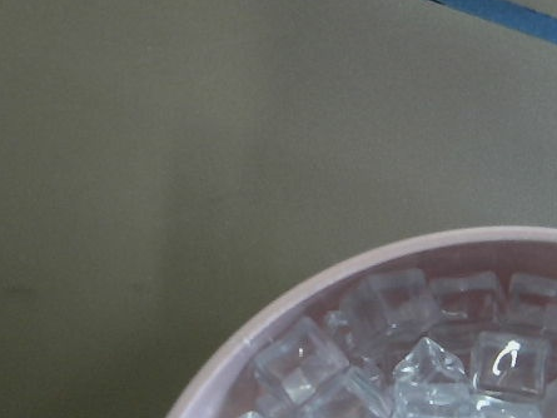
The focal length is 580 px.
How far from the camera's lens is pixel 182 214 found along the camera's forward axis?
0.798ft

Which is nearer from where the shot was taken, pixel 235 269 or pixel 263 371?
pixel 263 371

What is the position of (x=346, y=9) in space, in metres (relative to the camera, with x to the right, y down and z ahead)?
(0.028, -0.082, 0.240)

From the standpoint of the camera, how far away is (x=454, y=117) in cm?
23.8

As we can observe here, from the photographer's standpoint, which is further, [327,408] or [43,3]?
[43,3]

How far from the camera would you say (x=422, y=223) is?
23.9cm

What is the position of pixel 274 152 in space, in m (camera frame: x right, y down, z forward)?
(-0.001, -0.023, 0.241)

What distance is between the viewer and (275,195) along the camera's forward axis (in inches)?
9.50

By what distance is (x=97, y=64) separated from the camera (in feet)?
0.80

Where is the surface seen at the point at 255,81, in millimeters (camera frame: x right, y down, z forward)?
(-9, -52, 242)

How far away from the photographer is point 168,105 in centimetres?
24.3

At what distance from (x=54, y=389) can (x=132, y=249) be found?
6.8 cm

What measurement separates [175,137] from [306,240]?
0.07 meters

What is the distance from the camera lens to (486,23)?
23.7 cm

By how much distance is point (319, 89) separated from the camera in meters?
0.24

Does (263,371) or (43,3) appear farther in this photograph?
(43,3)

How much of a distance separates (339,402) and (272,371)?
0.97 inches

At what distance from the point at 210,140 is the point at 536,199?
0.452 ft

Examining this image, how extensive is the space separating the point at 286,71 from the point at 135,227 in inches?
3.51

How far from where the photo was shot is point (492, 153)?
23.7cm

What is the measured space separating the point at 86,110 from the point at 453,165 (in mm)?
153
